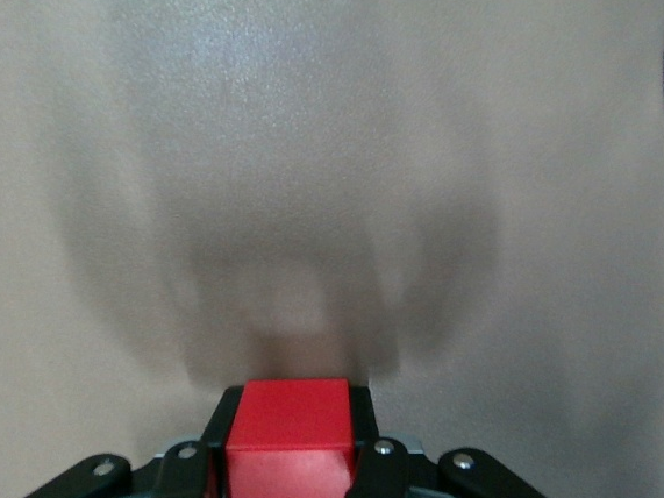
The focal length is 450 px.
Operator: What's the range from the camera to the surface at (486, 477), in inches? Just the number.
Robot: 4.0
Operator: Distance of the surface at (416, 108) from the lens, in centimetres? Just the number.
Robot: 14.3
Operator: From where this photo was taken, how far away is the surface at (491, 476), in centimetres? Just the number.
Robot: 10.3
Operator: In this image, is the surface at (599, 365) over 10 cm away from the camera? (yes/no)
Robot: yes
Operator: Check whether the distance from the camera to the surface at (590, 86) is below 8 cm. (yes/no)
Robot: no
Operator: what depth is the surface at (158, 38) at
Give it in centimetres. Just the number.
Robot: 13.4
